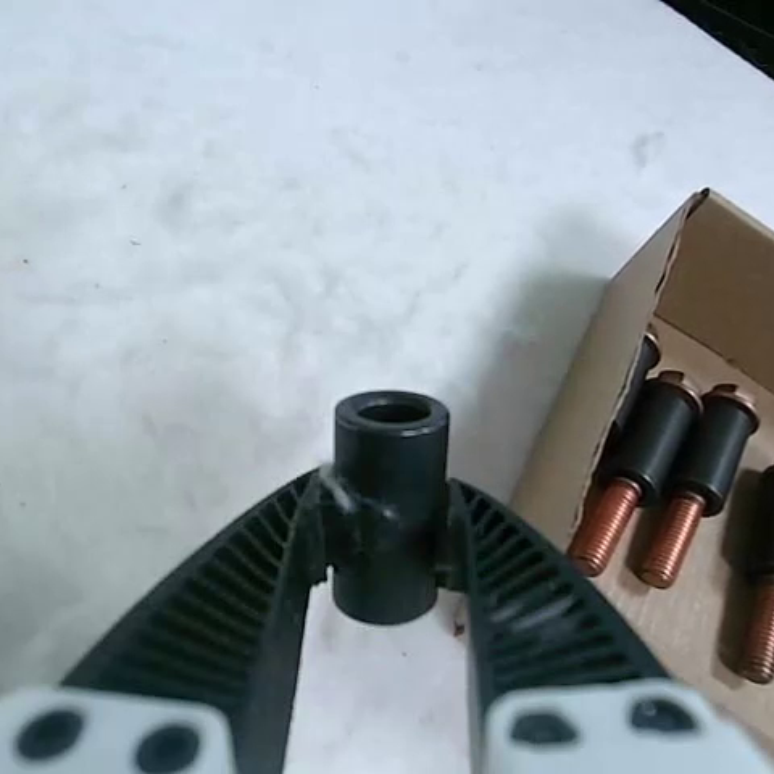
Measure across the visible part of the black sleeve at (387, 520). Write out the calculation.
Actual span ≈ 4.2 cm
Endpoints: (387, 391), (387, 624)
Span in pixels = 624 − 391 = 233 px
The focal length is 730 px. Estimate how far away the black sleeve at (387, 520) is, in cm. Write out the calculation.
Depth = focal length × actual span ÷ span in pixels = 730 × 4.2 ÷ 233 = 13.2 cm
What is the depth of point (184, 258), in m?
0.202
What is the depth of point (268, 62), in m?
0.251
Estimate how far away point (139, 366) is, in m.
0.183
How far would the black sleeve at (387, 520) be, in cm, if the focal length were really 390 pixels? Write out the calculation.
Depth = focal length × actual span ÷ span in pixels = 390 × 4.2 ÷ 233 = 7.0 cm
